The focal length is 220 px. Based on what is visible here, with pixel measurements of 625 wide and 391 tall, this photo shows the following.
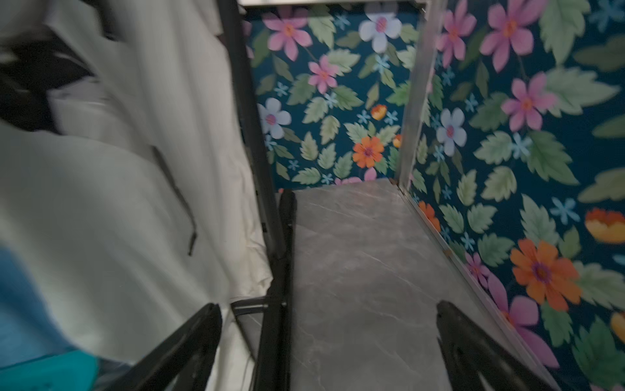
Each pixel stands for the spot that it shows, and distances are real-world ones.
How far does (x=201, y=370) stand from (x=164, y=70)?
31.1cm

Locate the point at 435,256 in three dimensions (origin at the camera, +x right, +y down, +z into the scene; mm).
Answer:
(209, 115, 409)

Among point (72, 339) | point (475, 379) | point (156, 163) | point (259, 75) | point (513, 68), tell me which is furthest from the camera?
point (259, 75)

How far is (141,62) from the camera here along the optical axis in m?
0.246

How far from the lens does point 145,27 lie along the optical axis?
248 mm

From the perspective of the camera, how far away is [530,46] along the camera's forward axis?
288 mm

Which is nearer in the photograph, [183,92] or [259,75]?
[183,92]

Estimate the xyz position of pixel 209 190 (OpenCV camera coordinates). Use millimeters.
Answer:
(-178, 0, 344)

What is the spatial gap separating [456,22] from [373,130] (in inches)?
9.56

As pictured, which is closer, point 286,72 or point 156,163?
point 156,163

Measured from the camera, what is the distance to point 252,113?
0.227 meters

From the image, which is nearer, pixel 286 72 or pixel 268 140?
pixel 286 72

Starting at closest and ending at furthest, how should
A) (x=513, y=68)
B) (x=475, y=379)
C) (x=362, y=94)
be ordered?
(x=475, y=379)
(x=513, y=68)
(x=362, y=94)

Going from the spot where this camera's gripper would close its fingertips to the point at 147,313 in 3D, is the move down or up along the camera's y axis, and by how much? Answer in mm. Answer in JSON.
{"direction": "down", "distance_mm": 54}

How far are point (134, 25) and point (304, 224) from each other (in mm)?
384

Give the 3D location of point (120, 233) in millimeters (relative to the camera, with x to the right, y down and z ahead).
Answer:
(-172, 34, 185)

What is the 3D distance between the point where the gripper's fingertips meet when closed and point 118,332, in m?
0.190

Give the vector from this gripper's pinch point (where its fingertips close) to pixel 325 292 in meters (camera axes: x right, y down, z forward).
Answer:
(0.004, 0.106, 0.264)

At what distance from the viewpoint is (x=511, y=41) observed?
31.1 cm

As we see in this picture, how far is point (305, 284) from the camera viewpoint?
1.226 ft

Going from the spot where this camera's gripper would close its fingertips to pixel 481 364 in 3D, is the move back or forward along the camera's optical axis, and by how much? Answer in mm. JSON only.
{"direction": "back", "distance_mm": 29}

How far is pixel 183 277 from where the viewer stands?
24.1cm

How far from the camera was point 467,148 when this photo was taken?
414mm

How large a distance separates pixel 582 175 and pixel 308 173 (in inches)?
18.95

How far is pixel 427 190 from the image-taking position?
1.783 ft

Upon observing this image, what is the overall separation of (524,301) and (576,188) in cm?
18.1

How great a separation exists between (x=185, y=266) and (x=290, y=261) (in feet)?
0.582
